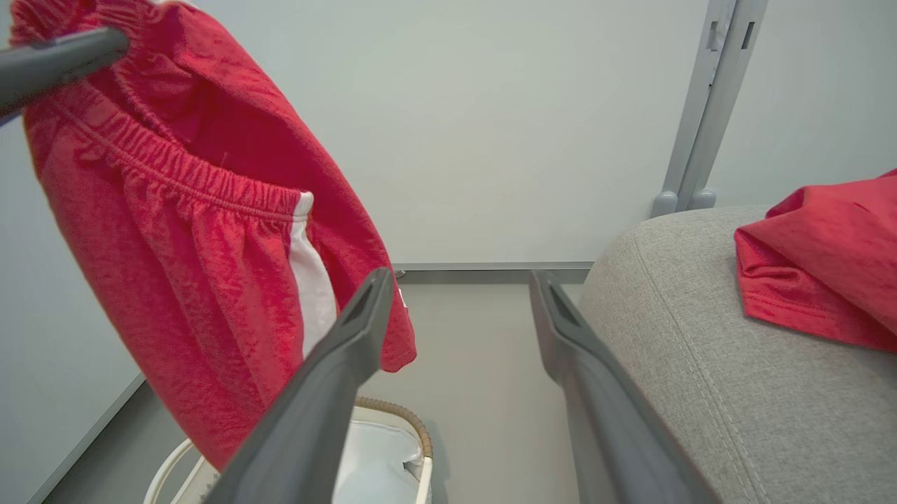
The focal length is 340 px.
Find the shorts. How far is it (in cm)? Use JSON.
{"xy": [190, 265], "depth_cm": 15.5}
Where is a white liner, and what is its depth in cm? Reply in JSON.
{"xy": [382, 465], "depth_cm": 44.8}
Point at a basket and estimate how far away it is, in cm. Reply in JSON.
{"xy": [414, 426], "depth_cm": 40.5}
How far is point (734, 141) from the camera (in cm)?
54.8
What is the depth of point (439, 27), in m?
0.504
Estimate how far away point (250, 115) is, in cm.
16.3
